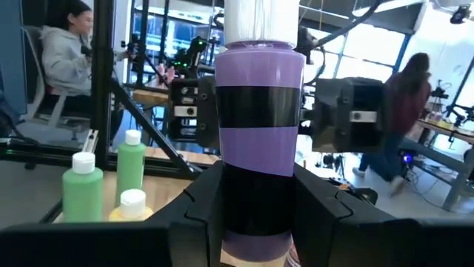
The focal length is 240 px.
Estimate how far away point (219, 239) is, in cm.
8.2
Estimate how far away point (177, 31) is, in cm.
347.0
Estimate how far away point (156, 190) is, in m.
0.573
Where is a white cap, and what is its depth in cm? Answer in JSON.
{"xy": [83, 158], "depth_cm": 33.2}
